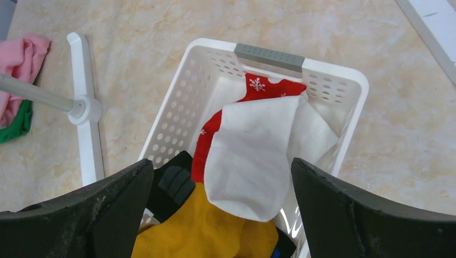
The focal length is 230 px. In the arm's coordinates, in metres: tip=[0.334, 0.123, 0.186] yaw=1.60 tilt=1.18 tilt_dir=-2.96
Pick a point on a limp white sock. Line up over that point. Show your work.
Limp white sock: at (253, 161)
Spot straight below the gripper: (255, 175)
Offset right in the picture: about -0.003 m
Offset up in the picture: about 0.013 m
Picture right, in the arm's axes = (cos(yaw), sin(yaw)) = (cos(1.60), sin(1.60)) = (-0.029, 1.000)
Picture up, in the arm's axes = (-sin(yaw), cos(yaw)) = (-1.000, -0.029)
Move = offset right * picture right + offset up * picture up = -0.003 * (-0.029, 1.000) + 0.013 * (-1.000, -0.029) = (-0.013, -0.003) m
Target = tip + move = (0.334, 0.123) + (-0.013, -0.003) = (0.321, 0.120) m
Distance to move = sqrt((-0.013)^2 + (-0.003)^2) = 0.013 m
Lined up to begin with (within 0.02 m)? 0.013 < 0.02, so yes
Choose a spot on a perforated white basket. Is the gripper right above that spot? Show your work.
Perforated white basket: at (172, 107)
Spot straight below the gripper: (255, 175)
Offset right in the picture: about -0.108 m
Offset up in the picture: about 0.089 m
Picture right, in the arm's axes = (cos(yaw), sin(yaw)) = (cos(1.60), sin(1.60)) = (-0.029, 1.000)
Picture up, in the arm's axes = (-sin(yaw), cos(yaw)) = (-1.000, -0.029)
Move = offset right * picture right + offset up * picture up = -0.108 * (-0.029, 1.000) + 0.089 * (-1.000, -0.029) = (-0.086, -0.111) m
Target = tip + move = (0.334, 0.123) + (-0.086, -0.111) = (0.248, 0.012) m
Distance to move = sqrt((-0.086)^2 + (-0.111)^2) = 0.140 m
Lined up (within 0.02 m)? 0.140 >= 0.02, so no
